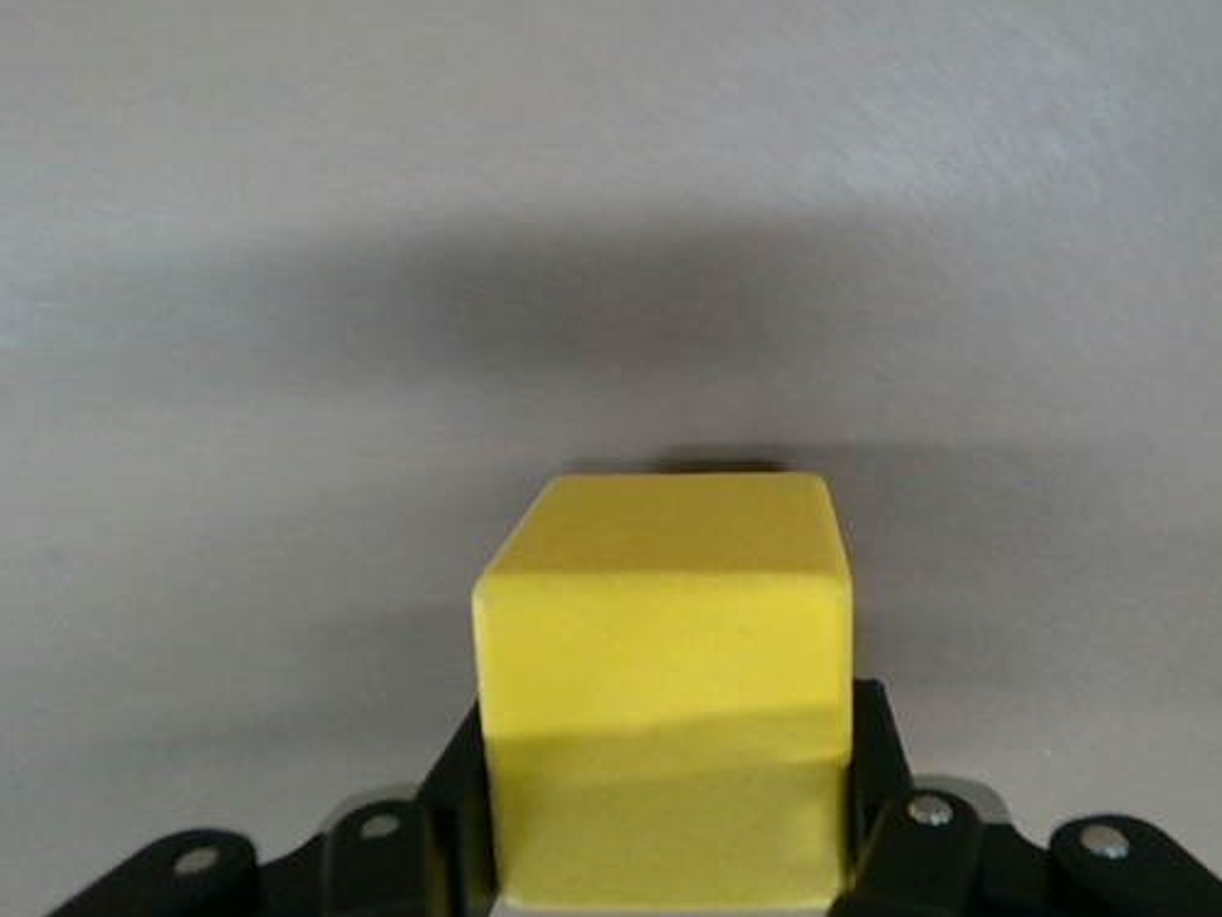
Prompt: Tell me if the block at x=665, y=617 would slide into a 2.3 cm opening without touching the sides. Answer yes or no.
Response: No.

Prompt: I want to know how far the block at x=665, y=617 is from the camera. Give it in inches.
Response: ~4.9 in.

